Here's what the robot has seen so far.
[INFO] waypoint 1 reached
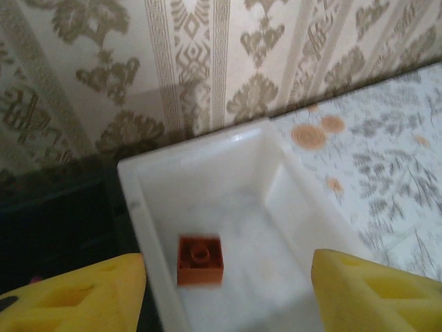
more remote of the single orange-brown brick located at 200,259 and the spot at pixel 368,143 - The spot at pixel 368,143.
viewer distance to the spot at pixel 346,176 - 283 mm.
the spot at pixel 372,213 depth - 258 mm.
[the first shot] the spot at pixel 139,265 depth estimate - 90 mm.
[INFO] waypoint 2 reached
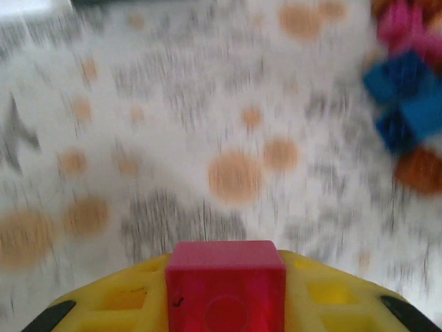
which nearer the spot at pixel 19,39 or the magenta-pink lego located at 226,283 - The magenta-pink lego located at 226,283.
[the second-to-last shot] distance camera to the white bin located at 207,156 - 203 mm.
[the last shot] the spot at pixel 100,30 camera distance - 234 mm.
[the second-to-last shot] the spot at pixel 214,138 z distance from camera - 200 mm.
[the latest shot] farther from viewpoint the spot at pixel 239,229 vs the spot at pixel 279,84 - The spot at pixel 279,84.
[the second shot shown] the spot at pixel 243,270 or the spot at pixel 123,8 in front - The spot at pixel 243,270.
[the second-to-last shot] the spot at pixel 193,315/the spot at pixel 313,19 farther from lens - The spot at pixel 313,19.
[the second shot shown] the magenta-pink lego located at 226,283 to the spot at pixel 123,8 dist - 258 mm.
